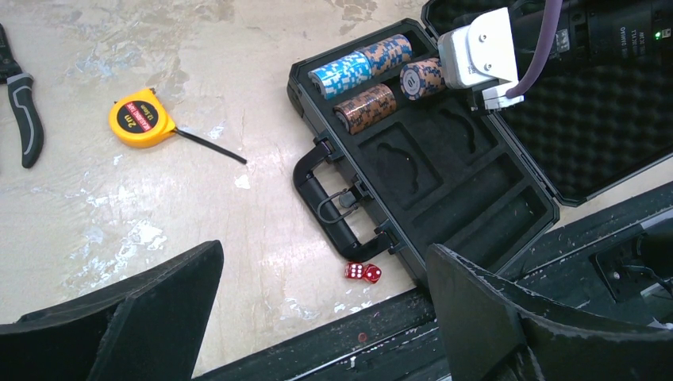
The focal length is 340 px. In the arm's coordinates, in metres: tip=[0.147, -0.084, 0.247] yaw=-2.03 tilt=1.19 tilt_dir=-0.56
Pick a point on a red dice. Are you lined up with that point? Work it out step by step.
Red dice: pixel (358, 271)
Spot straight below the gripper: (280, 286)
Offset right in the image ≈ 0.083 m
Offset up in the image ≈ 0.017 m
Image right, in the arm's axes = (cos(yaw), sin(yaw)) = (cos(-2.03), sin(-2.03)) = (-0.443, -0.896)
Image up, in the arm's axes = (-sin(yaw), cos(yaw)) = (0.896, -0.443)
Move = offset right * image right + offset up * image up = 0.083 * (-0.443, -0.896) + 0.017 * (0.896, -0.443) = (-0.022, -0.082) m
Target = tip + move = (0.147, -0.084) + (-0.022, -0.082) = (0.125, -0.166) m
Length of the move = sqrt((-0.022)^2 + (-0.082)^2) = 0.085 m
Lined up (within 0.02 m)? 0.085 >= 0.02, so no
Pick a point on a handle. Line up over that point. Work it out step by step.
Handle: pixel (20, 82)
Spot straight below the gripper: (280, 286)
Offset right in the image ≈ -0.284 m
Offset up in the image ≈ 0.198 m
Image right, in the arm's axes = (cos(yaw), sin(yaw)) = (cos(-2.03), sin(-2.03)) = (-0.443, -0.896)
Image up, in the arm's axes = (-sin(yaw), cos(yaw)) = (0.896, -0.443)
Move = offset right * image right + offset up * image up = -0.284 * (-0.443, -0.896) + 0.198 * (0.896, -0.443) = (0.303, 0.167) m
Target = tip + move = (0.147, -0.084) + (0.303, 0.167) = (0.450, 0.083) m
Length of the move = sqrt(0.303^2 + 0.167^2) = 0.346 m
Lined up to begin with (within 0.02 m)? 0.346 >= 0.02, so no
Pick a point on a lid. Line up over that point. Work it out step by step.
Lid: pixel (590, 130)
Spot straight below the gripper: (280, 286)
Offset right in the image ≈ 0.368 m
Offset up in the image ≈ 0.191 m
Image right, in the arm's axes = (cos(yaw), sin(yaw)) = (cos(-2.03), sin(-2.03)) = (-0.443, -0.896)
Image up, in the arm's axes = (-sin(yaw), cos(yaw)) = (0.896, -0.443)
Move = offset right * image right + offset up * image up = 0.368 * (-0.443, -0.896) + 0.191 * (0.896, -0.443) = (0.008, -0.414) m
Target = tip + move = (0.147, -0.084) + (0.008, -0.414) = (0.155, -0.498) m
Length of the move = sqrt(0.008^2 + (-0.414)^2) = 0.414 m
Lined up to begin with (within 0.02 m)? 0.414 >= 0.02, so no
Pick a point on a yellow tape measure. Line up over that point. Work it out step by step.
Yellow tape measure: pixel (141, 121)
Spot straight below the gripper: (280, 286)
Offset right in the image ≈ -0.160 m
Offset up in the image ≈ 0.166 m
Image right, in the arm's axes = (cos(yaw), sin(yaw)) = (cos(-2.03), sin(-2.03)) = (-0.443, -0.896)
Image up, in the arm's axes = (-sin(yaw), cos(yaw)) = (0.896, -0.443)
Move = offset right * image right + offset up * image up = -0.160 * (-0.443, -0.896) + 0.166 * (0.896, -0.443) = (0.220, 0.070) m
Target = tip + move = (0.147, -0.084) + (0.220, 0.070) = (0.367, -0.014) m
Length of the move = sqrt(0.220^2 + 0.070^2) = 0.231 m
Lined up to begin with (within 0.02 m)? 0.231 >= 0.02, so no
